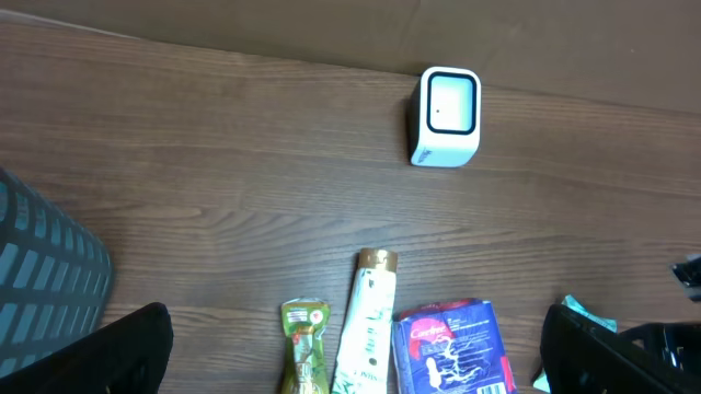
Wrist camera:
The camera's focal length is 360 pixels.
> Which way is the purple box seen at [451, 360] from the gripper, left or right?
right
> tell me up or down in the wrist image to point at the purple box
down
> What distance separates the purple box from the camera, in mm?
398 millimeters
